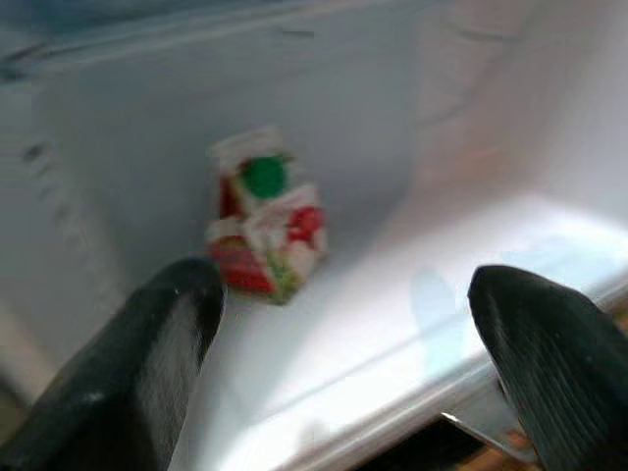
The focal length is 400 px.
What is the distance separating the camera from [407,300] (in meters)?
0.274

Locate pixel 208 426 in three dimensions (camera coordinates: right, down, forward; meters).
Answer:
(-0.061, 0.107, 0.221)

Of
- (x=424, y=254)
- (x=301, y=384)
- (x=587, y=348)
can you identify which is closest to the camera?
(x=587, y=348)

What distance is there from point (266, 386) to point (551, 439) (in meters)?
0.190

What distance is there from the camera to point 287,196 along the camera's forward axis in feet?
1.012

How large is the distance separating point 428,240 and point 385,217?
0.046 m

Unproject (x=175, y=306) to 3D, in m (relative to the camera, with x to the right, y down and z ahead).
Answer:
(-0.026, 0.013, 0.072)

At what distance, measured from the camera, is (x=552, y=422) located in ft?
0.225

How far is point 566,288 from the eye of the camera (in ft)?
0.244

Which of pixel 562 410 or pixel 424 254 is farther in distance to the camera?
pixel 424 254

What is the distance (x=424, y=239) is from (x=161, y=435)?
279 mm

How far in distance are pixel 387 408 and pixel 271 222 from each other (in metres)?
0.154

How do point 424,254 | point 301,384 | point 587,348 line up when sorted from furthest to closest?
point 424,254 > point 301,384 > point 587,348

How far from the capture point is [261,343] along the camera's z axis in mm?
261

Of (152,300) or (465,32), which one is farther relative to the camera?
(465,32)

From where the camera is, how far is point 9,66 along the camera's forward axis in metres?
0.181

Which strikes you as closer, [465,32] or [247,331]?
[247,331]

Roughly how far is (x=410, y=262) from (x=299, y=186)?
10.5 centimetres

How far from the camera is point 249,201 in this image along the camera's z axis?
288 mm

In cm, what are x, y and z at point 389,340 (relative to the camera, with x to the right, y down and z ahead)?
(4.6, 6.6, 25.1)

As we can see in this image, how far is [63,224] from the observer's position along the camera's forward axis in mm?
205

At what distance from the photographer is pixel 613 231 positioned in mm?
297

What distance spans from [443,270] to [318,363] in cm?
11.7
